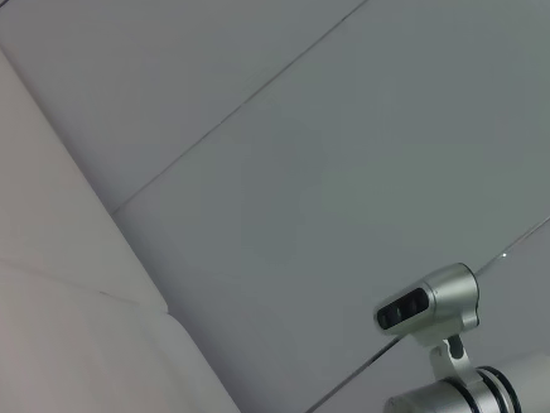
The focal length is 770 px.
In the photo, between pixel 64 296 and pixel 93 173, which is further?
pixel 93 173

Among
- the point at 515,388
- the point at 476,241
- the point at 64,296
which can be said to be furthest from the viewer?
the point at 476,241

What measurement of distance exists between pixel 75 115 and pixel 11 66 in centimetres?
13.7

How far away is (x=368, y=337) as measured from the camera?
3.049 ft

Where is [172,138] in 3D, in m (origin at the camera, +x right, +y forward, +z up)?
(-0.143, 1.080, 0.095)

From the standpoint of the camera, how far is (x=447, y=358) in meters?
0.61

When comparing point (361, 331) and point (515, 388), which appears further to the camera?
point (361, 331)

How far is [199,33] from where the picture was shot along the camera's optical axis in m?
1.11

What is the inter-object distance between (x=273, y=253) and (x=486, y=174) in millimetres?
287

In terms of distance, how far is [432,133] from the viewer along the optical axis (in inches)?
38.24

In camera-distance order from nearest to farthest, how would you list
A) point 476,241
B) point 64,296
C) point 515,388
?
point 515,388, point 64,296, point 476,241

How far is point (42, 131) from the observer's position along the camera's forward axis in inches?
41.74

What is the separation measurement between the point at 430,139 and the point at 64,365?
21.39 inches

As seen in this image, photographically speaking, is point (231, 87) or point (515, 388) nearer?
point (515, 388)

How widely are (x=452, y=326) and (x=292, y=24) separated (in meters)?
0.59

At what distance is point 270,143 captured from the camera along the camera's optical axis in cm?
103.4

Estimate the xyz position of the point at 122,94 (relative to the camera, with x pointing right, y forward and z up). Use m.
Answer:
(-0.217, 1.119, 0.161)

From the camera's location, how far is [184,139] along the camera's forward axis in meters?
1.07

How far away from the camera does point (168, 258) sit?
3.398 ft

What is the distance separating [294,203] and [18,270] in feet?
1.33

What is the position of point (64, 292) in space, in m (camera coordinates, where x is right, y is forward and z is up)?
(-0.197, 0.739, -0.081)

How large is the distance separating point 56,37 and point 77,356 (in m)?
0.66

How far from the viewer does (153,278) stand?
40.65 inches
